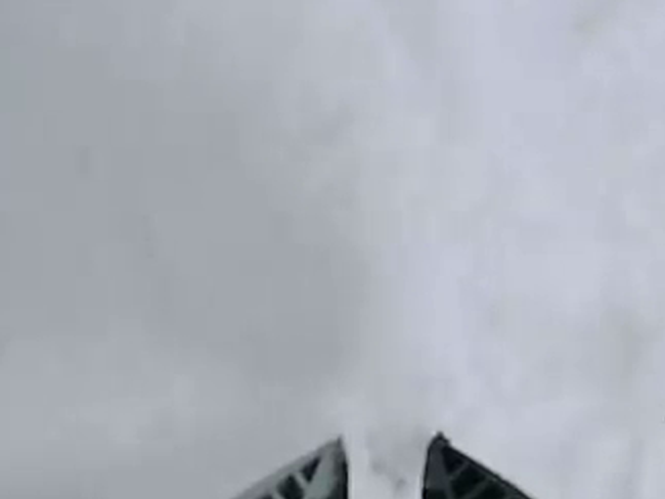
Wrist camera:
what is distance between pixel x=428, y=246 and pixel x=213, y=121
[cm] 3.6 centimeters
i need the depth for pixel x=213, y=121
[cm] 13.5 centimeters
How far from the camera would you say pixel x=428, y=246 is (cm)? 13.3 centimeters
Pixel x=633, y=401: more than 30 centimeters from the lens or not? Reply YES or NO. NO
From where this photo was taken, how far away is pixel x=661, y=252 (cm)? 12.9 centimeters
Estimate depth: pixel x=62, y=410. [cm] 14.5 centimeters
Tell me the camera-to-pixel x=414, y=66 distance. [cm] 13.0 centimeters
